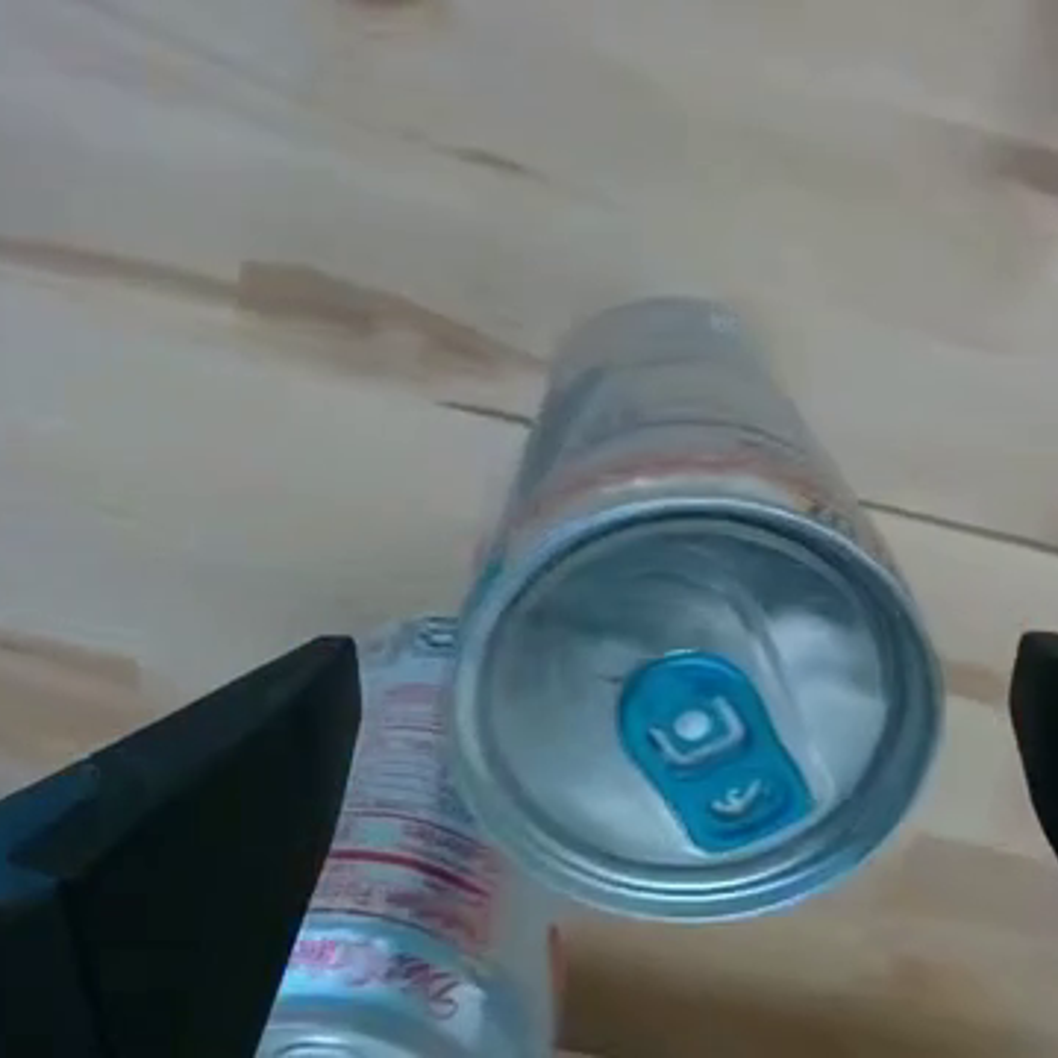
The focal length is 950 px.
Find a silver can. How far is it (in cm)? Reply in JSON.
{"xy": [697, 689], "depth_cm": 9.8}
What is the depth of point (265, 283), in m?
0.219
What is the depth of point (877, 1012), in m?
0.296
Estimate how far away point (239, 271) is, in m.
0.219
